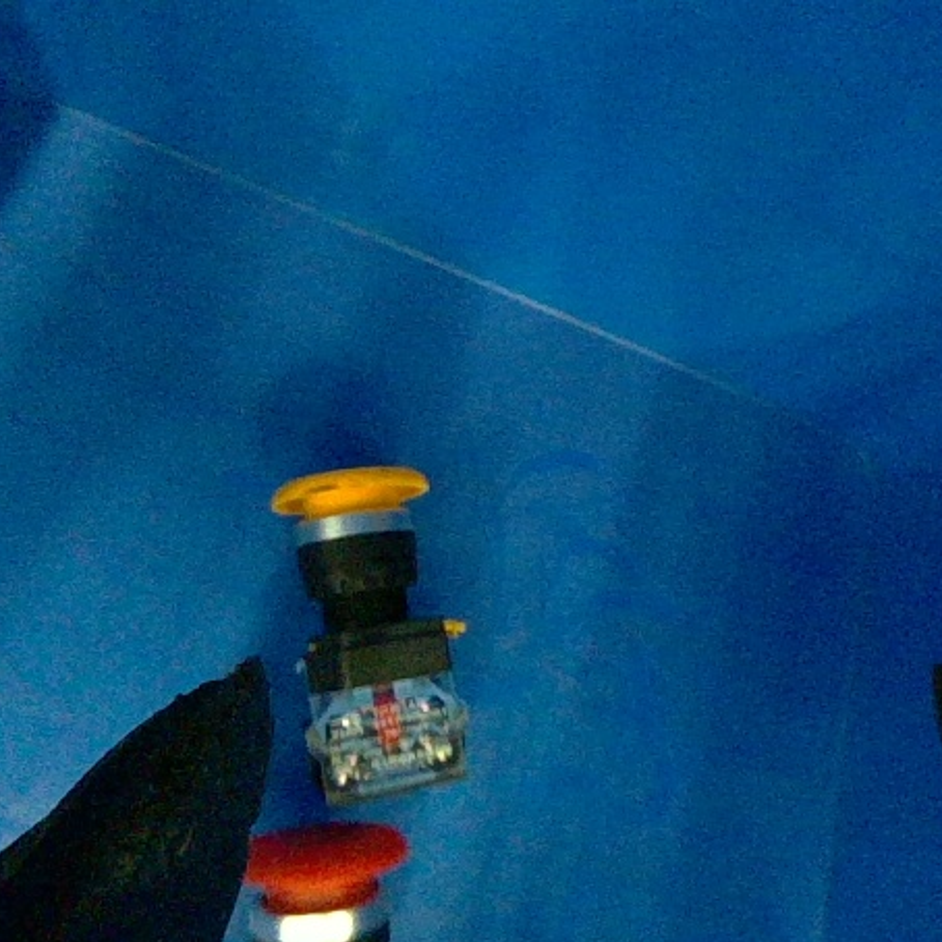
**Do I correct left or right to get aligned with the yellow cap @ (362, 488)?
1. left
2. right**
1

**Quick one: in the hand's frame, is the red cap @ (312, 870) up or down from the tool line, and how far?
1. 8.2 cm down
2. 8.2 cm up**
1

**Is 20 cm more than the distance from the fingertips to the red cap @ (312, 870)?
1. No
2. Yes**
2

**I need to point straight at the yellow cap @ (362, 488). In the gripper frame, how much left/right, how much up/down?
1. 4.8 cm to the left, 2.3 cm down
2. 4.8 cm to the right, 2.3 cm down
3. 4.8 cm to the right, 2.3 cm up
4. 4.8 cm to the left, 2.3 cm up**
1

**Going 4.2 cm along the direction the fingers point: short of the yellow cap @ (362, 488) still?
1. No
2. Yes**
2

